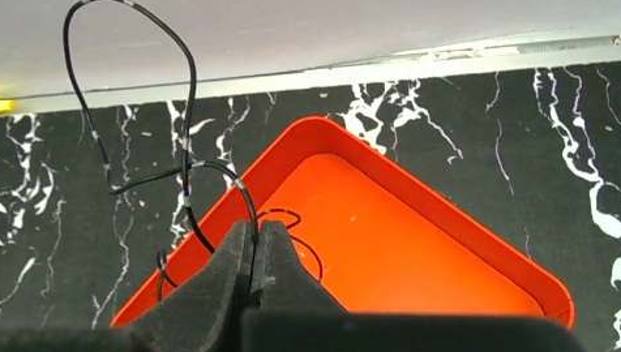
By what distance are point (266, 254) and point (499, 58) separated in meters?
0.335

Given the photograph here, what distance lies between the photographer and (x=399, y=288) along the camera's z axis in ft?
1.140

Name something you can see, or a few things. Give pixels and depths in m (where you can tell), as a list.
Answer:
- orange tray [411,240]: 0.357 m
- black cable [183,82]

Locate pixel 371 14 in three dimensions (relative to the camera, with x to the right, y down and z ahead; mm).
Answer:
(41, -110, 385)

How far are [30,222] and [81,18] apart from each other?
149mm

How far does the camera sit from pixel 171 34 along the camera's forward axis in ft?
1.275

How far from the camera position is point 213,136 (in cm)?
40.5

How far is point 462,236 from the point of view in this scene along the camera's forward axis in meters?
0.336

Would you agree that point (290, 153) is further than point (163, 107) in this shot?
No

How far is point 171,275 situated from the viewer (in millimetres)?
325

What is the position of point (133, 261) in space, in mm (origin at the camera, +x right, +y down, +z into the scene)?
(-119, 57, 377)

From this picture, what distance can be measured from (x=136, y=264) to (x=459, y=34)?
27.4 cm

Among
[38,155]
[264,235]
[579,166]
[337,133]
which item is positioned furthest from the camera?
[38,155]

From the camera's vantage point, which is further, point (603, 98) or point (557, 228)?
point (603, 98)

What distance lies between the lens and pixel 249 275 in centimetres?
10.3

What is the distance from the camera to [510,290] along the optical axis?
34.0cm

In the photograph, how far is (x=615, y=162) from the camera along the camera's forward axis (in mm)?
363

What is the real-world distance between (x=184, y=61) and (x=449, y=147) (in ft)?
0.655
